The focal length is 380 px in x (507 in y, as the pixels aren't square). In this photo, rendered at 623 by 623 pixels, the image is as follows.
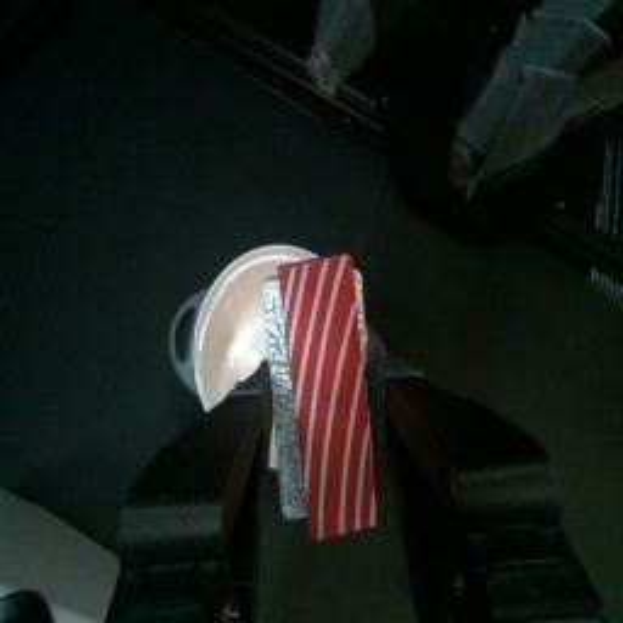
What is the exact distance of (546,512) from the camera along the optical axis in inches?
2.85

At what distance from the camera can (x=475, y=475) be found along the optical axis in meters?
0.073

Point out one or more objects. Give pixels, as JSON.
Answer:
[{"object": "sushi", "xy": [324, 393]}]

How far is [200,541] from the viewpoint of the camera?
2.73 inches

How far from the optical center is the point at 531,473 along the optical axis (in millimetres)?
73

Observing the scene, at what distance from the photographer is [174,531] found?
6.9 centimetres

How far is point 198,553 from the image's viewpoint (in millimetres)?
69

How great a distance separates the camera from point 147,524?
7.0cm
